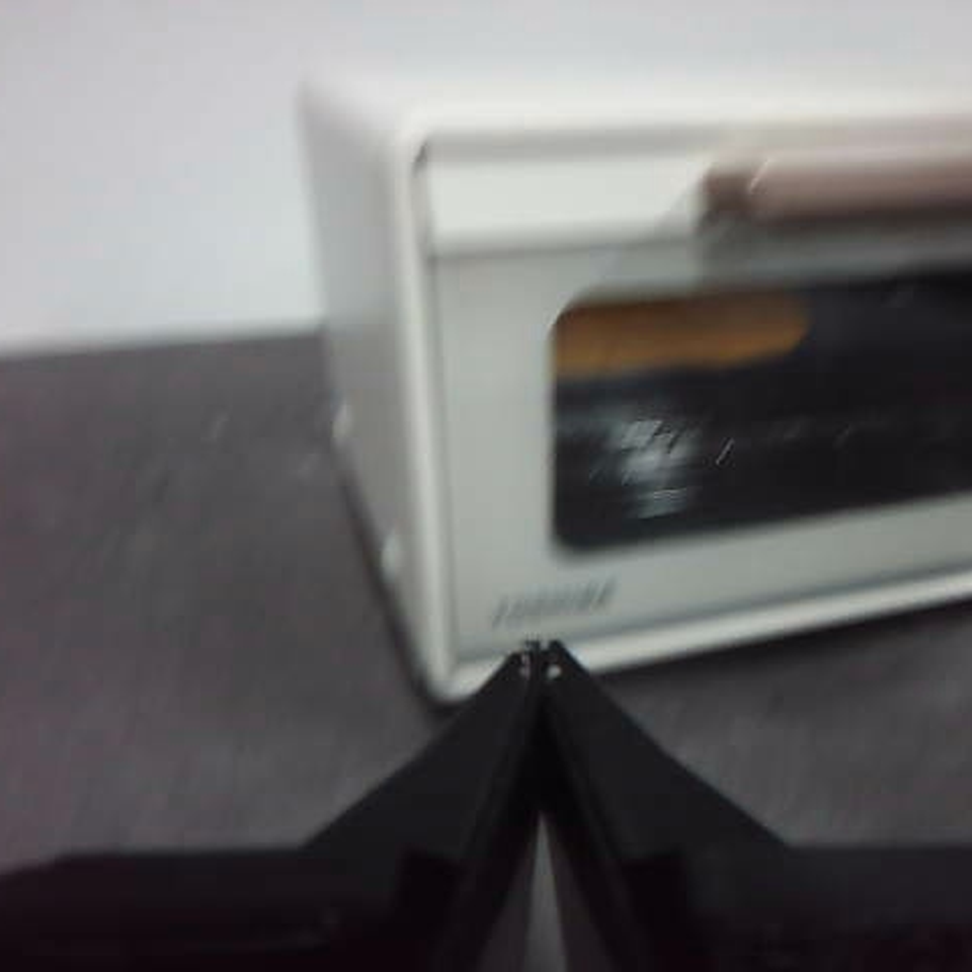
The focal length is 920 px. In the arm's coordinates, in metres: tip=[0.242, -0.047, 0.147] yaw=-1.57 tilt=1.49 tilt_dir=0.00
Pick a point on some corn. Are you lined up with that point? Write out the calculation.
Corn: pixel (681, 331)
Spot straight below the gripper: below the picture
Offset right in the picture: about 0.039 m
Offset up in the picture: about 0.154 m
Picture right, in the arm's axes = (cos(yaw), sin(yaw)) = (cos(-1.57), sin(-1.57)) = (0.001, -1.000)
Picture up, in the arm's axes = (-sin(yaw), cos(yaw)) = (1.000, 0.001)
Move = offset right * picture right + offset up * picture up = 0.039 * (0.001, -1.000) + 0.154 * (1.000, 0.001) = (0.154, -0.039) m
Goal = tip + move = (0.242, -0.047) + (0.154, -0.039) = (0.396, -0.086) m
Distance to move = sqrt(0.154^2 + (-0.039)^2) = 0.159 m
Lined up (within 0.02 m)? 0.159 >= 0.02, so no
